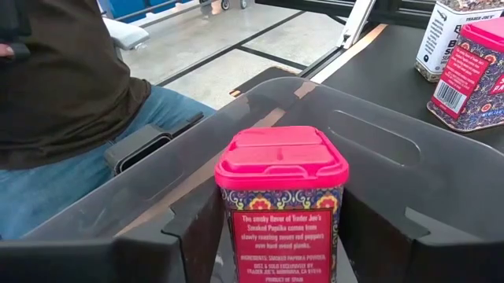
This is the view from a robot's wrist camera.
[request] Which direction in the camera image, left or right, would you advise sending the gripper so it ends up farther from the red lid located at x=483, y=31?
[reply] left
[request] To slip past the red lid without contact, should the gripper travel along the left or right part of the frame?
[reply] left
